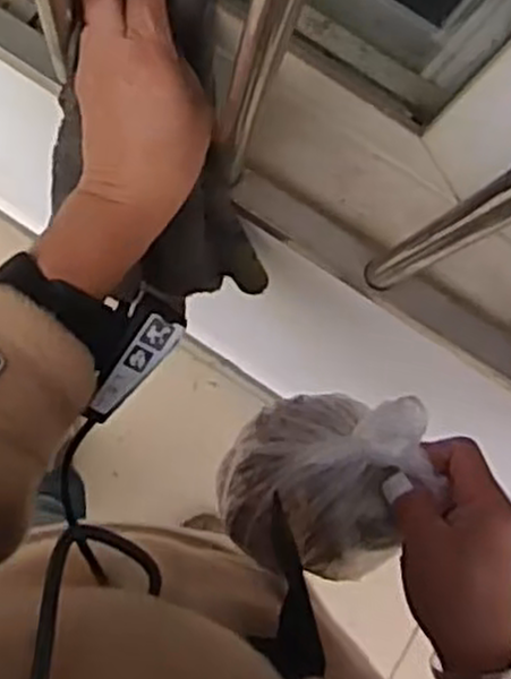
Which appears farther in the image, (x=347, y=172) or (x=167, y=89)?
(x=347, y=172)

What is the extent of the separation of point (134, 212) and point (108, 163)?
29 mm

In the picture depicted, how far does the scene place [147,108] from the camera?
1.396ft

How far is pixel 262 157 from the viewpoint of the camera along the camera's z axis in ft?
1.783

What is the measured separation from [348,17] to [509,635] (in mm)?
374

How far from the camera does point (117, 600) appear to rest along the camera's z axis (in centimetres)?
34.6

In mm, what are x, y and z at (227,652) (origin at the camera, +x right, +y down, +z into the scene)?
(-11, 114, 347)

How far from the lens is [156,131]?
43.1cm

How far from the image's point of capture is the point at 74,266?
17.36 inches

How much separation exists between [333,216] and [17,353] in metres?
0.234

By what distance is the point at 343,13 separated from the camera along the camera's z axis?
545mm

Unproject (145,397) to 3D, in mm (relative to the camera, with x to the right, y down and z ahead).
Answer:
(-175, 87, 1407)

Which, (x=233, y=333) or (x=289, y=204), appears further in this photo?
(x=233, y=333)

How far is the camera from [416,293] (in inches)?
20.85

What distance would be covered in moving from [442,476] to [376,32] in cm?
27.9

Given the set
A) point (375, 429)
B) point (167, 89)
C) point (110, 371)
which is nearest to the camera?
point (167, 89)

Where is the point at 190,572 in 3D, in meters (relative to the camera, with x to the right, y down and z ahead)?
(-0.036, 0.125, 0.507)

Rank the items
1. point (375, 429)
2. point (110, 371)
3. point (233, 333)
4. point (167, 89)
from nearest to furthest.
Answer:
1. point (167, 89)
2. point (110, 371)
3. point (375, 429)
4. point (233, 333)

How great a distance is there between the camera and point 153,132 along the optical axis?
1.416 ft

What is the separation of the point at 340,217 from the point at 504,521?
0.204 metres

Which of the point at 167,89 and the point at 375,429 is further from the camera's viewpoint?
the point at 375,429

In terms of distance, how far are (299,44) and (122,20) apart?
0.347 ft

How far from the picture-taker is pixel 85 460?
1382 millimetres
